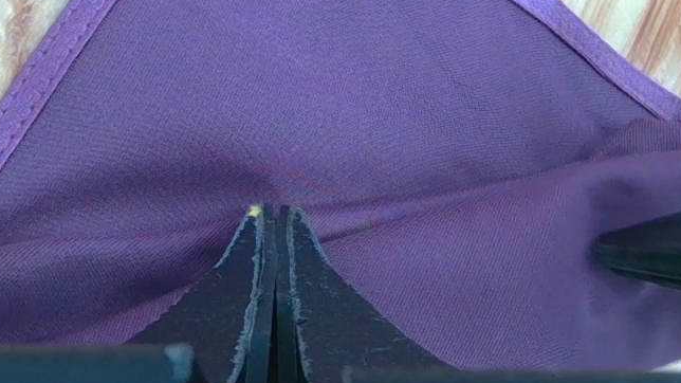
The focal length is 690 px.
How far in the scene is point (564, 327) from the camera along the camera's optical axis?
0.170 meters

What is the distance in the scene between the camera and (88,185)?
0.453 ft

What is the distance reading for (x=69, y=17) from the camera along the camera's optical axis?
0.447 ft

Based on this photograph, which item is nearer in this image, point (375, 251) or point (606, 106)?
point (375, 251)

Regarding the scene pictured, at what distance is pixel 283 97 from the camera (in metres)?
0.156

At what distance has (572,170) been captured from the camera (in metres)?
0.174

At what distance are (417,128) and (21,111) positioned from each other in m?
0.092

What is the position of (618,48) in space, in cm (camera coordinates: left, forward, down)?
(-7.9, 20.1, -4.1)

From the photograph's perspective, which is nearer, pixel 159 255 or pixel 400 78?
pixel 159 255

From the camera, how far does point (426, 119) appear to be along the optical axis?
17.3 centimetres

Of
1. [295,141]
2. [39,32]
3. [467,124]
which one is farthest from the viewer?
[467,124]

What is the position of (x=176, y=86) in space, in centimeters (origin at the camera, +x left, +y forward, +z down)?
(3.6, 14.5, -2.3)

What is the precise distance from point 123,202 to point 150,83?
0.026 metres

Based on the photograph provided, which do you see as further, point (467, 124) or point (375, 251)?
point (467, 124)

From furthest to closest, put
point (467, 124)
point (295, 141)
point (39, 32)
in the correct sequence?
1. point (467, 124)
2. point (295, 141)
3. point (39, 32)

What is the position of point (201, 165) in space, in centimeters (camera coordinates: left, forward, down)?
(3.1, 14.8, -0.6)

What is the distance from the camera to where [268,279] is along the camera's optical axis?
104 millimetres

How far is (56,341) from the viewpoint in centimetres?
13.4

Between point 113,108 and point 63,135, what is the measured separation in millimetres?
12

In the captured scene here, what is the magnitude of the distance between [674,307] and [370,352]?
0.127 metres

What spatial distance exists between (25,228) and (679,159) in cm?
15.0

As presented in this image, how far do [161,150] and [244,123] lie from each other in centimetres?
2.0

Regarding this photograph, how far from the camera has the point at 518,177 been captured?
0.181 meters
